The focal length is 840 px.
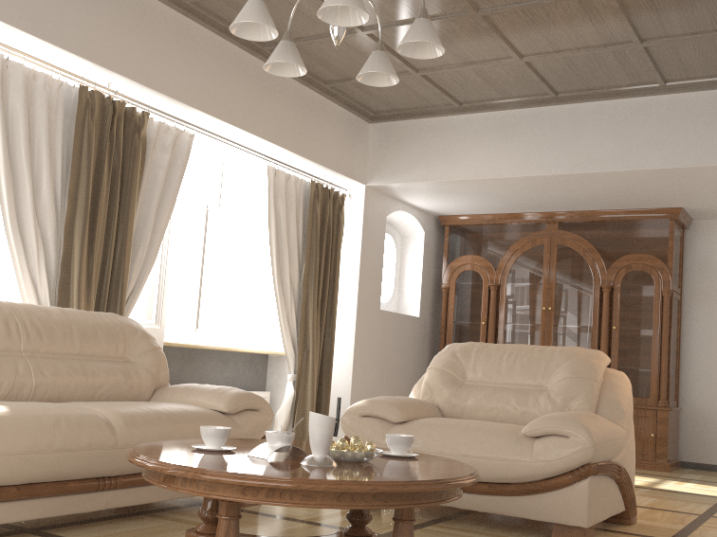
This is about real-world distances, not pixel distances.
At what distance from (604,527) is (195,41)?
3.83m

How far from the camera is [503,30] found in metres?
5.38

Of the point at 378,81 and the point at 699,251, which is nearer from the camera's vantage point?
the point at 378,81

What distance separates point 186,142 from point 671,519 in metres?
3.78

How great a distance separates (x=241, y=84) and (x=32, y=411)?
133 inches

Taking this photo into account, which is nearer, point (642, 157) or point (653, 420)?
point (642, 157)

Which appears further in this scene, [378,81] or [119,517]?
[119,517]

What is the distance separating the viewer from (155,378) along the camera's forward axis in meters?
4.21

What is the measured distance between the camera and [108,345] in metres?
4.08

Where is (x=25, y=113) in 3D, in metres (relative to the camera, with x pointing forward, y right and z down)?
(4.55, -1.78, -0.83)

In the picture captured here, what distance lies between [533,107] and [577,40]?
1.26 metres

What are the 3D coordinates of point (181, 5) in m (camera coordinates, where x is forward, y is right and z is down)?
(5.29, -1.10, -1.64)

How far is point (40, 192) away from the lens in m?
4.68

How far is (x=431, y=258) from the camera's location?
335 inches

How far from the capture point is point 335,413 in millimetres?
7214

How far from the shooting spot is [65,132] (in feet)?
15.8

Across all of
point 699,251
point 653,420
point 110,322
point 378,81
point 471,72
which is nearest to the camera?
point 378,81

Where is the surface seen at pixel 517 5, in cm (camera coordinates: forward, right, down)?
(497, 94, -155)

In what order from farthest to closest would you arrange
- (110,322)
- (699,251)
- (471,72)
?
(699,251)
(471,72)
(110,322)

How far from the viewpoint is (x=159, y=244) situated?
545 centimetres

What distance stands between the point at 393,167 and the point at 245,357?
2.10 meters

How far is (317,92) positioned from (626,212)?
302 cm

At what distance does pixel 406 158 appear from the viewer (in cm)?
721
